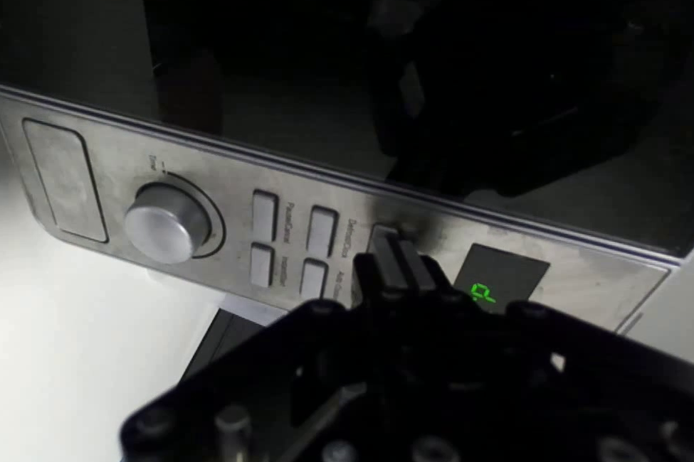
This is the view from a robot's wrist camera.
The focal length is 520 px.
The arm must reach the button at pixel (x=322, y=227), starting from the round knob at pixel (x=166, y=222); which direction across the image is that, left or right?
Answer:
Right
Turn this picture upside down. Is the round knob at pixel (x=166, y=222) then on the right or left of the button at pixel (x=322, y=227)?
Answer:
Right
